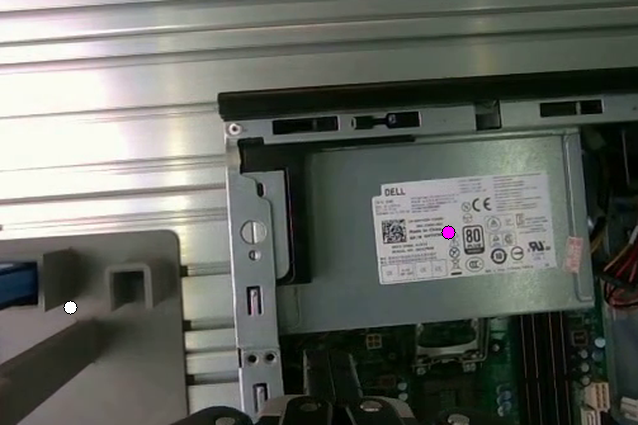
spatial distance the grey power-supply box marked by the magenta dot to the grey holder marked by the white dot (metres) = 0.279
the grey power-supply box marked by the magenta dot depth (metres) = 0.215
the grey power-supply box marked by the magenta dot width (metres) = 0.077
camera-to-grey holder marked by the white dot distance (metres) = 0.359
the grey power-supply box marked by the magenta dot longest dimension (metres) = 0.121
